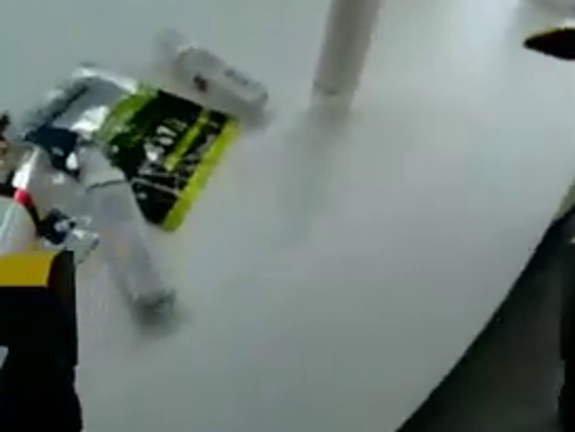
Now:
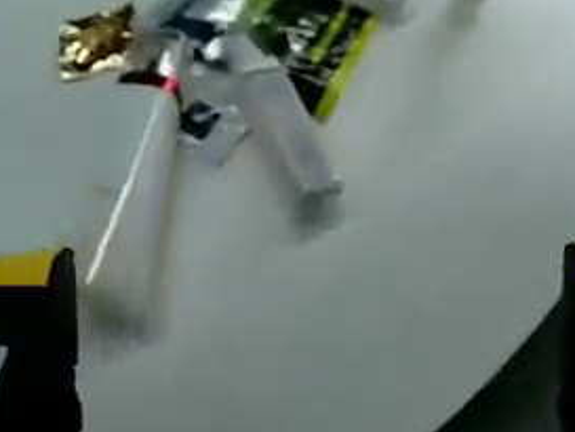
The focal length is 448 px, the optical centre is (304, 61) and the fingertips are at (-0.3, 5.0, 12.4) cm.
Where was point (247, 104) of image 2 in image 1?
[94, 215]
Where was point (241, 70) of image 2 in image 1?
[87, 183]
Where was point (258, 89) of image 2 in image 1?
[99, 201]
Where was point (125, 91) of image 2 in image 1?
out of view
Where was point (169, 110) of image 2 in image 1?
[22, 220]
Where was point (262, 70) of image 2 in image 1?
[101, 184]
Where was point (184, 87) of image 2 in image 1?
[37, 198]
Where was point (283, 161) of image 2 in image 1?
[121, 270]
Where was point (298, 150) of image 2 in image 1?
[132, 261]
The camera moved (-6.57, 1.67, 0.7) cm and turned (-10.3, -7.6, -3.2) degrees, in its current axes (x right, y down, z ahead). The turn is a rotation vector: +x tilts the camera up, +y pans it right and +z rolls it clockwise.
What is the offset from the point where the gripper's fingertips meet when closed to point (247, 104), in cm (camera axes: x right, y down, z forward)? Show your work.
Match in image 1: (94, 215)
Lens distortion: too large to triangulate
Depth ≈ 25.8 cm
Right of the camera = (x - centre x) · depth / focal length = (247 - 304) · 25.8 / 448 = -3.3 cm
Down from the camera = (y - centre y) · depth / focal length = (104 - 61) · 25.8 / 448 = 2.5 cm
Offset = (right, down, depth) - fingertips = (-3.3, 2.5, 25.8) - (-0.3, 5.0, 12.4) = (-3.0, -2.5, 13.4) cm
Between the fingers? no
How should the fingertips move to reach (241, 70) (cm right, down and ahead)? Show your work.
Match in image 1: (87, 183)
Lens distortion: too large to triangulate
Depth ≈ 26.6 cm
Right of the camera = (x - centre x) · depth / focal length = (241 - 304) · 26.6 / 448 = -3.7 cm
Down from the camera = (y - centre y) · depth / focal length = (70 - 61) · 26.6 / 448 = 0.5 cm
Offset = (right, down, depth) - fingertips = (-3.7, 0.5, 26.6) - (-0.3, 5.0, 12.4) = (-3.4, -4.5, 14.2) cm
Between the fingers? no
